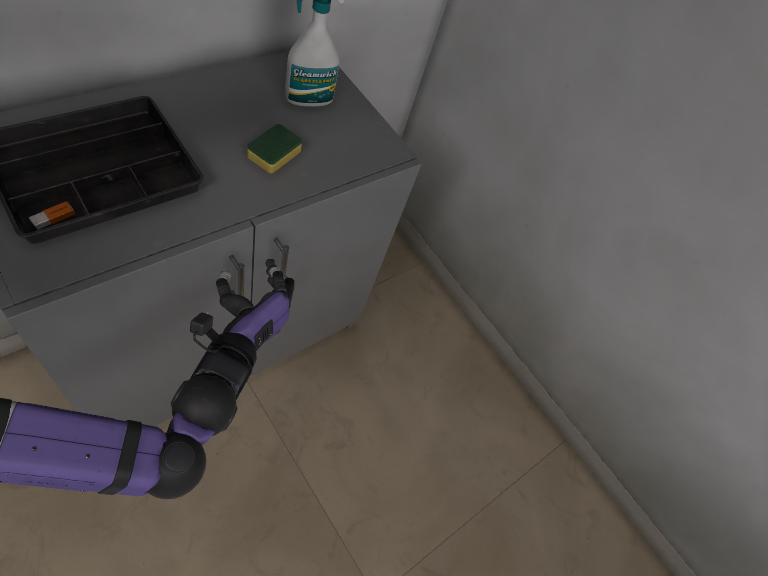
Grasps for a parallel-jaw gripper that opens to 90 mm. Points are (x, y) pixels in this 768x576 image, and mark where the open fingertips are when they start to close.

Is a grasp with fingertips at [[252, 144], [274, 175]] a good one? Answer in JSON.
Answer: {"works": true}

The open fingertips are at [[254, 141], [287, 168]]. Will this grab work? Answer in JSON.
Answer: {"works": true}

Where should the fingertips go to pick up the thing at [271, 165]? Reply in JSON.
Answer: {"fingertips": [[243, 151], [279, 174]]}

